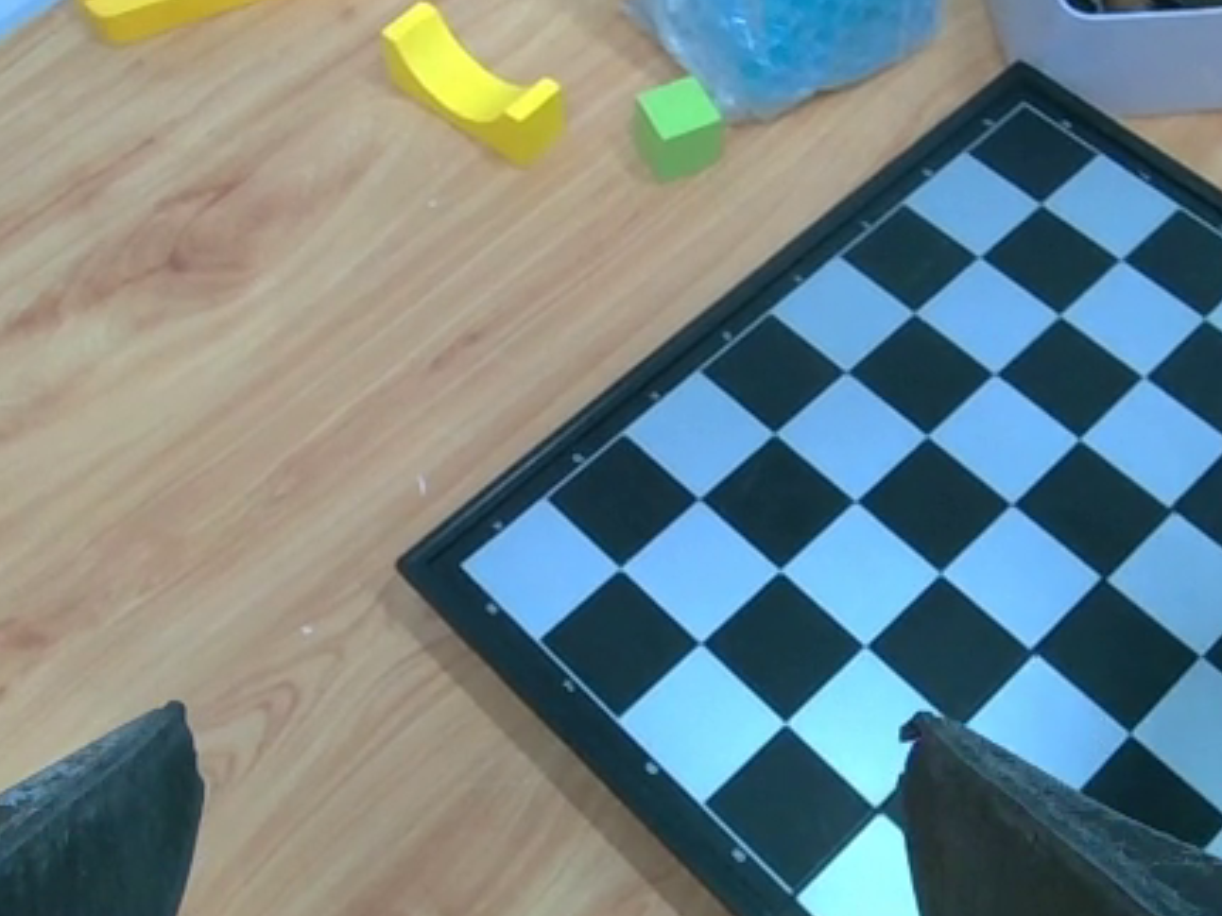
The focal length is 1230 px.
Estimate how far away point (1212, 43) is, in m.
0.46
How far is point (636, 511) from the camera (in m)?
0.40
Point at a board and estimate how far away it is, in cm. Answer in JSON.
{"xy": [1019, 483], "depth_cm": 39.7}
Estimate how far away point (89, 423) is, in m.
0.44
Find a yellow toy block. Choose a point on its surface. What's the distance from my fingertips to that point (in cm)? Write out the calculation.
Where the fingertips would meet: pixel (549, 739), depth ≈ 14.9 cm
Yellow toy block: pixel (508, 114), depth ≈ 46.6 cm
Ahead = object depth - fingertip depth = 46.6 - 14.9 = 31.7 cm
Right of the fingertips ≈ -1.8 cm
Down from the fingertips ≈ -20.0 cm
Straight-line distance = √(ahead² + right² + down²) = √(31.7² + (-1.8)² + (-20.0)²) = 37.5 cm
